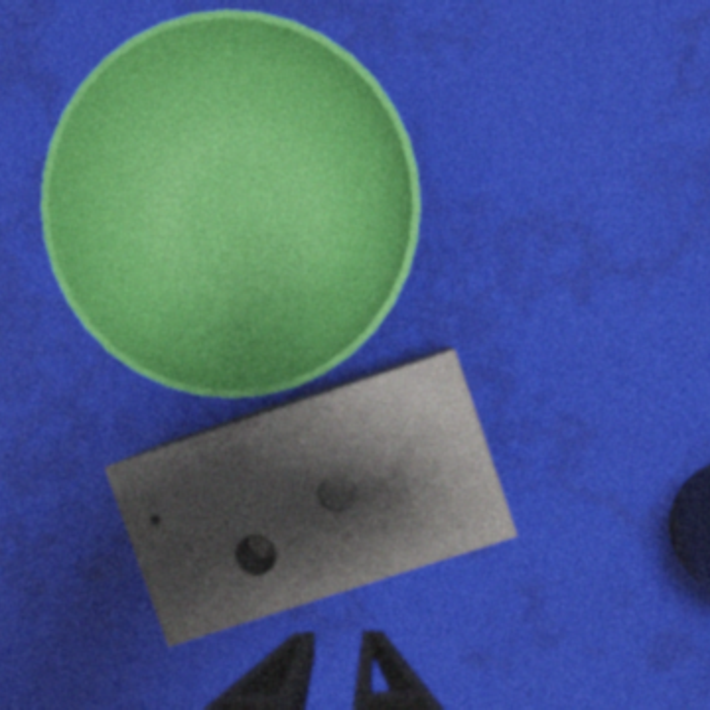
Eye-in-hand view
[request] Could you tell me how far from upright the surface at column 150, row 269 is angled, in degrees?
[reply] 53 degrees.
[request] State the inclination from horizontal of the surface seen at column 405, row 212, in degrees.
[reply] 63 degrees.
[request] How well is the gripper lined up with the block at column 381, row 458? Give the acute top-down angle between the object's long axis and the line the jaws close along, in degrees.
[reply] 18 degrees.
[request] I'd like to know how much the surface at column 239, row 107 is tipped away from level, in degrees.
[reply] 36 degrees.
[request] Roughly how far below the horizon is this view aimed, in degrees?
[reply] 82 degrees.
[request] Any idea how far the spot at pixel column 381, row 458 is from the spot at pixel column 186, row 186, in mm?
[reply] 165 millimetres.
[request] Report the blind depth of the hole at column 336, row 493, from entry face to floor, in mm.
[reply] 4 millimetres.
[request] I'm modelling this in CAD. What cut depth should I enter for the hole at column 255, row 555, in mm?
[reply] 20 millimetres.
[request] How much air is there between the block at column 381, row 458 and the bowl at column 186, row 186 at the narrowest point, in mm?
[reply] 6 millimetres.
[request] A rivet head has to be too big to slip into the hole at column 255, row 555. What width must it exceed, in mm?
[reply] 17 millimetres.
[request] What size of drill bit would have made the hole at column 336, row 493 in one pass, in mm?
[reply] 16 millimetres.
